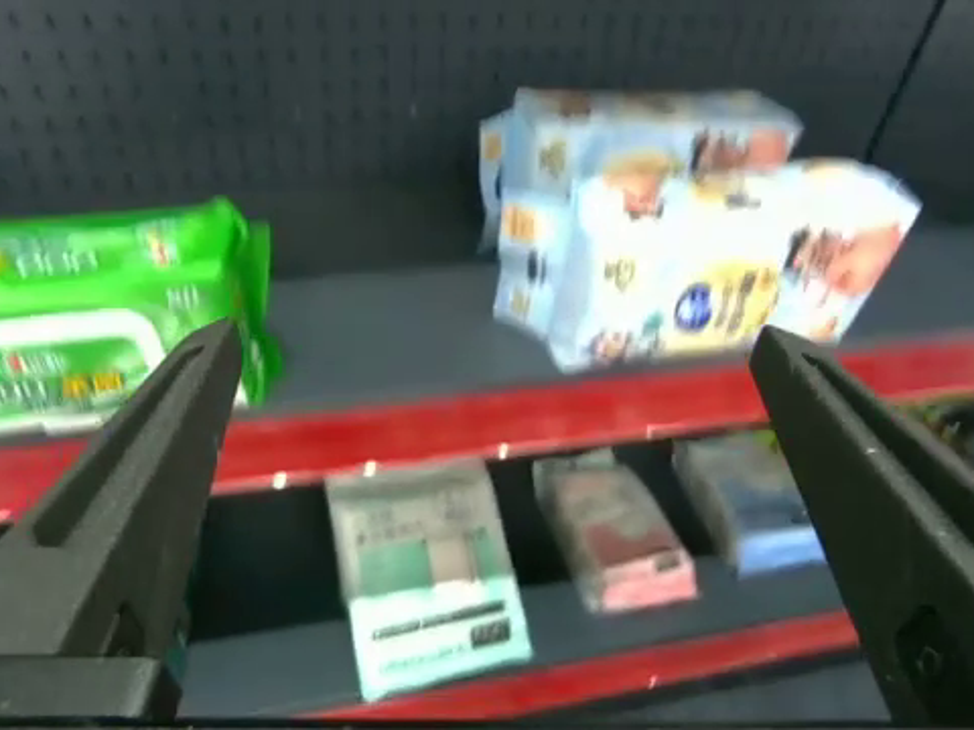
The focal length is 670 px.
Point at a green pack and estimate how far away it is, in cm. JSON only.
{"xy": [37, 335], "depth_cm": 30.4}
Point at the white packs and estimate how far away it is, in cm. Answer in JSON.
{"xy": [697, 254], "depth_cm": 38.3}
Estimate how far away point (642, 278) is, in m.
0.38
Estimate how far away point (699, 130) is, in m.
0.48
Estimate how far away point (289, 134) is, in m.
0.56
